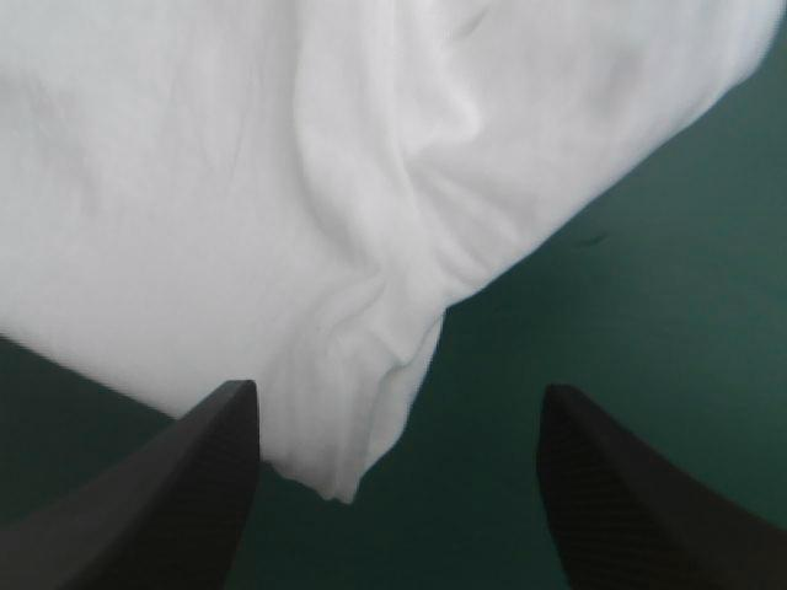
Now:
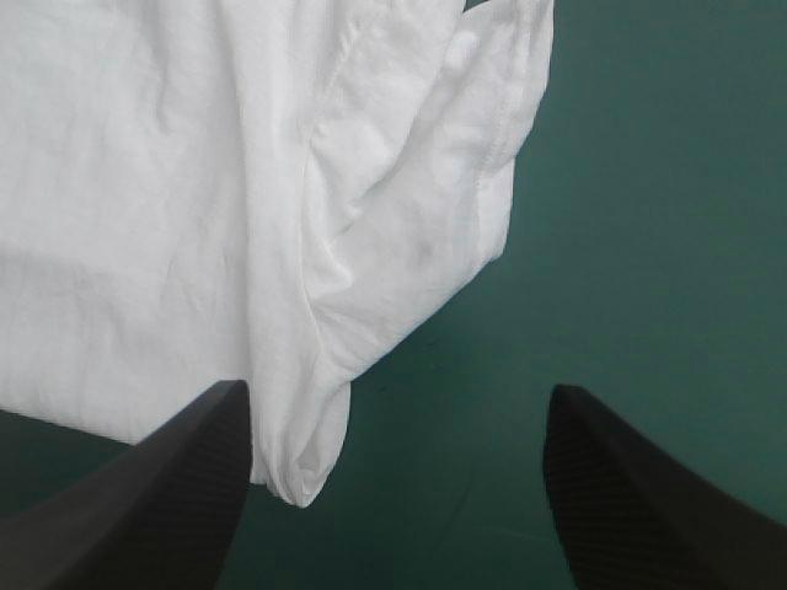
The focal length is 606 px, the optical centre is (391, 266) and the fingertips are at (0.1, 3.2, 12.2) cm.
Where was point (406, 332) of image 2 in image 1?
[565, 219]
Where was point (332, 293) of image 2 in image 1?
[444, 144]
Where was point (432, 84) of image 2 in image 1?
out of view
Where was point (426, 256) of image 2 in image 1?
[626, 74]
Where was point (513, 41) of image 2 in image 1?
out of view
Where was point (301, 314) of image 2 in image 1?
[390, 177]
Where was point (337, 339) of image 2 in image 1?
[448, 228]
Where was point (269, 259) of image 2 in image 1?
[342, 72]
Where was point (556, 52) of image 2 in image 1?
out of view
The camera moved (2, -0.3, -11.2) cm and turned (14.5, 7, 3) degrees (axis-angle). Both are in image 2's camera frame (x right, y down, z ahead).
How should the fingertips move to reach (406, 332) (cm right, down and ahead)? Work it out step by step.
In image 1: (565, 219)
Lens distortion: small
Without the rotation = (565, 219) rotated by (-14.5, -7, -3) degrees = (490, 366)
Shift in x = 490 − 406 = 84 px
Pixels from centre = 490 − 391 = 99 px
Depth = (focal length × move right − pixels from centre × move ahead) ÷ shift = (606 × 2 − 99 × (-11.2)) ÷ 84 = (1212 − (-1108.8)) ÷ 84 = 2320.8 ÷ 84 = 27.6 cm
Right of the camera = (x − centre x) × depth ÷ focal length = (406 − 391) × 27.6 ÷ 606 = 0.7 cm
Down from the camera = (y − centre y) × depth ÷ focal length = (332 − 266) × 27.6 ÷ 606 = 3.0 cm
Offset = (right, down, depth) − fingertips = (0.7, 3.0, 27.6) − (0.1, 3.2, 12.2) = (0.6, -0.2, 15.4) cm
Would closing now pinch that exact spot? no
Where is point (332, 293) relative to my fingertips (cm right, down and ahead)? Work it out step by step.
In image 1: (444, 144)
Lens distortion: small
Without the rotation = (444, 144) rotated by (-14.5, -7, -3) degrees = (367, 299)
Shift in x = 367 − 332 = 35 px
Pixels from centre = 367 − 391 = -24 px
Depth = (focal length × move right − pixels from centre × move ahead) ÷ shift = (606 × 2 − (-24) × (-11.2)) ÷ 35 = (1212 − 268.8) ÷ 35 = 943.2 ÷ 35 = 26.9 cm
Right of the camera = (x − centre x) × depth ÷ focal length = (332 − 391) × 26.9 ÷ 606 = -2.6 cm
Down from the camera = (y − centre y) × depth ÷ focal length = (293 − 266) × 26.9 ÷ 606 = 1.2 cm
Offset = (right, down, depth) − fingertips = (-2.6, 1.2, 26.9) − (0.1, 3.2, 12.2) = (-2.7, -2.0, 14.7) cm
Would closing now pinch that exact spot? no
